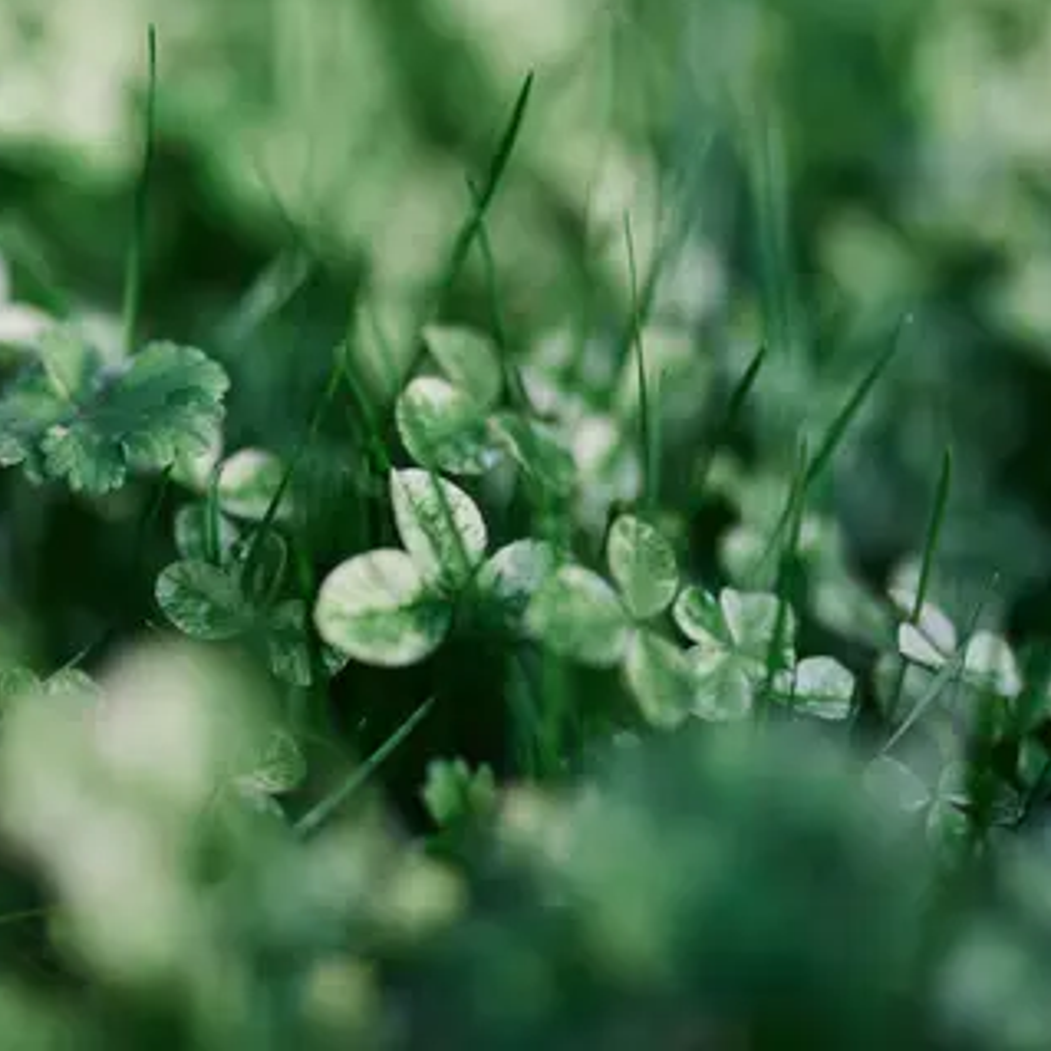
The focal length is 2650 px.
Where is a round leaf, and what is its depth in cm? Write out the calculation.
Position in the image: (380, 611)
Edges: (317, 594), (446, 630)
Size in pixels = √((446 − 317)² + (630 − 594)²) = 134 px
Physical size ≈ 1.6 cm
Depth = focal length × physical size / size in pixels = 2650 × 1.6 / 134 = 31.6 cm
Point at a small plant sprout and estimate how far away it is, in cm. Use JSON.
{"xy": [103, 413], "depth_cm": 33.7}
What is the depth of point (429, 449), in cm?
33.5
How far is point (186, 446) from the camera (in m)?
0.33
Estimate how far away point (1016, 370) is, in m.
0.44
